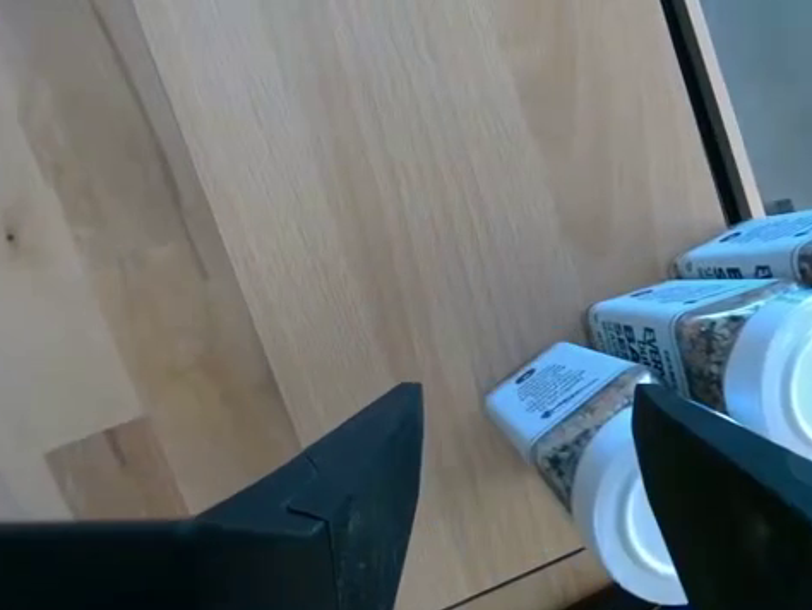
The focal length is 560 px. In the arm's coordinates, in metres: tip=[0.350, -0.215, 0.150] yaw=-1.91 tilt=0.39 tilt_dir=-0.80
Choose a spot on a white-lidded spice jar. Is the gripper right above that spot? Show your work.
White-lidded spice jar: at (795, 357)
Spot straight below the gripper: (454, 356)
Error right in the image ≈ 0.065 m
Error up in the image ≈ 0.009 m
Image right, in the arm's axes = (cos(yaw), sin(yaw)) = (cos(-1.91), sin(-1.91)) = (-0.333, -0.943)
Image up, in the arm's axes = (-sin(yaw), cos(yaw)) = (0.943, -0.333)
Move = error right × image right + error up × image up = 0.065 × (-0.333, -0.943) + 0.009 × (0.943, -0.333) = (-0.013, -0.064) m
Target = tip + move = (0.350, -0.215) + (-0.013, -0.064) = (0.337, -0.279) m
Distance to move = √((-0.013)² + (-0.064)²) = 0.065 m
Lined up (within 0.02 m)? 0.065 ≥ 0.02, so no
